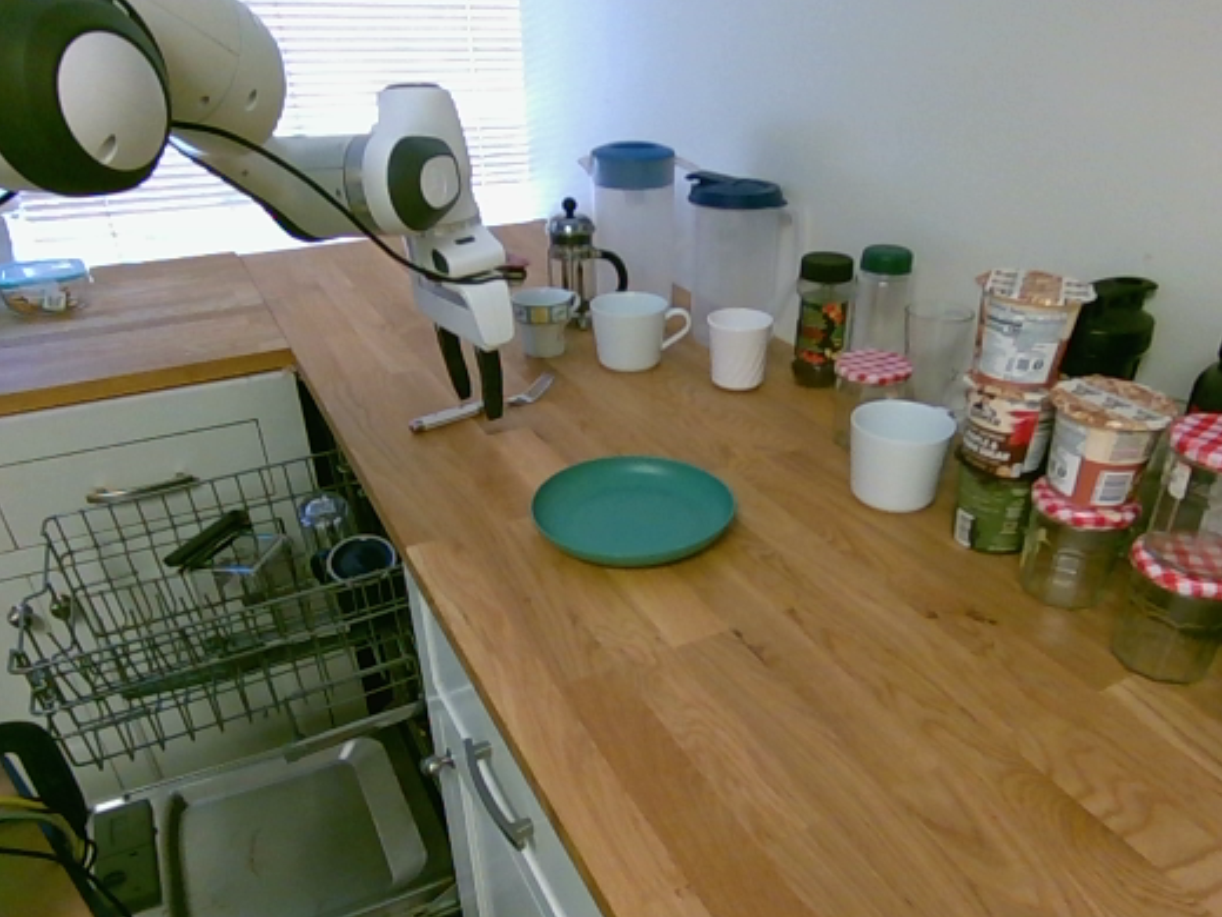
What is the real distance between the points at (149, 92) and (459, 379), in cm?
60.9
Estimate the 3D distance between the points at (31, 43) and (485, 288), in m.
0.509
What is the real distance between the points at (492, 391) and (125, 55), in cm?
56.5
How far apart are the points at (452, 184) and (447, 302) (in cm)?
14.7
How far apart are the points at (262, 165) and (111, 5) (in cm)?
33.5
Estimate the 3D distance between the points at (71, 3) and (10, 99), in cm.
6.1
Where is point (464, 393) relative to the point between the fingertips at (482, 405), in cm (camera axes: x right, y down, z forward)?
-2.8, -1.9, 2.4
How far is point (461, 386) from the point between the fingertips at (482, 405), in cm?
4.4
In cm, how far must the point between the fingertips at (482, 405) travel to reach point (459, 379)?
4.8
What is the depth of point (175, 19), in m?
0.571
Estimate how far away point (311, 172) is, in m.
0.851
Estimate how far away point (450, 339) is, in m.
1.084
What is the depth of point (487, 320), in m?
0.952
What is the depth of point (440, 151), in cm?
86.7
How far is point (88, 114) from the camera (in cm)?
47.7
